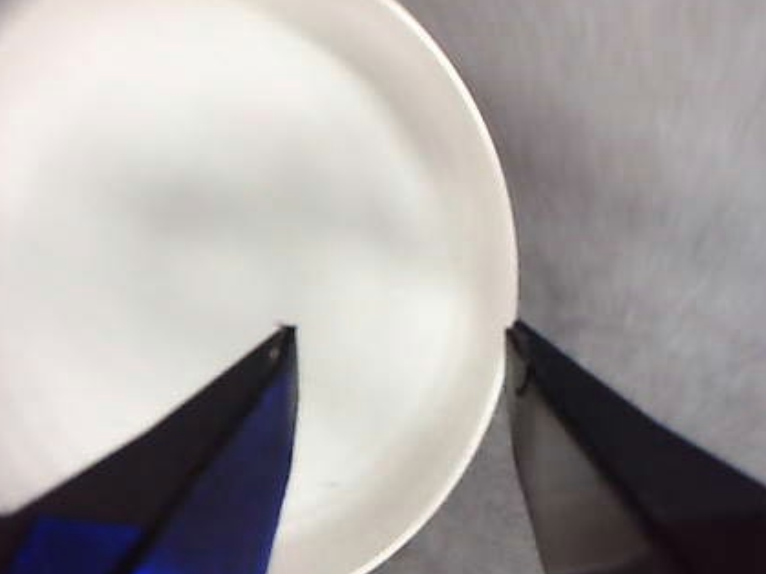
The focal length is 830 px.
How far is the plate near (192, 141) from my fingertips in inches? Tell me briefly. About 6.7 inches from the plate near (192, 141).
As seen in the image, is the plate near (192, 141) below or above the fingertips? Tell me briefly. The plate near (192, 141) appears above the fingertips in the image.
